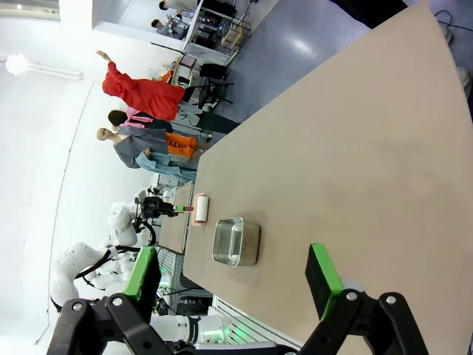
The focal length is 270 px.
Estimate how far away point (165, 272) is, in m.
2.27
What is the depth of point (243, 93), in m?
3.33
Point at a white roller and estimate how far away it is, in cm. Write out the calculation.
Pixel: (202, 200)
Opposite edges: (200, 222), (203, 195)
Apparent size = √((203 - 200)² + (222 - 195)²) = 27 px
True size ≈ 10.8 cm
Distance from the camera = focal length · true size / apparent size = 270 · 10.8 / 27 = 108.0 cm
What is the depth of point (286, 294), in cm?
51.2
